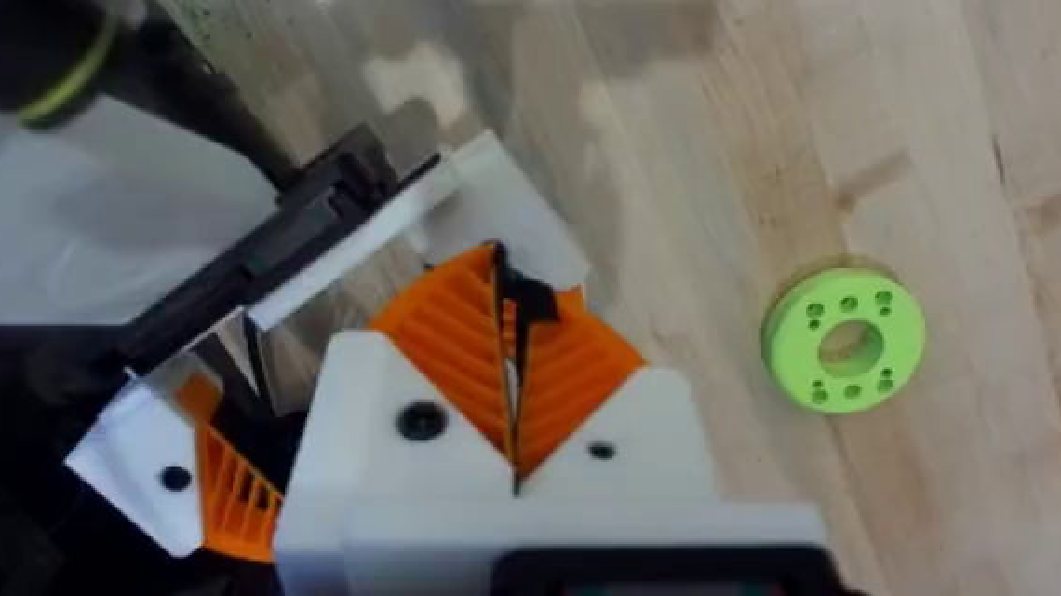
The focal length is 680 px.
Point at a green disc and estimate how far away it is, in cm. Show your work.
Location: (851, 298)
Endpoints: (764, 340), (924, 340)
Size in the image = 924 − 764 = 160 px
Real size ≈ 8.9 cm
Distance = focal length × real size / size in the image = 680 × 8.9 / 160 = 37.8 cm
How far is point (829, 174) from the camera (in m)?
0.38
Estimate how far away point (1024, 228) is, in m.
0.39
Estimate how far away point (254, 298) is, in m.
0.19
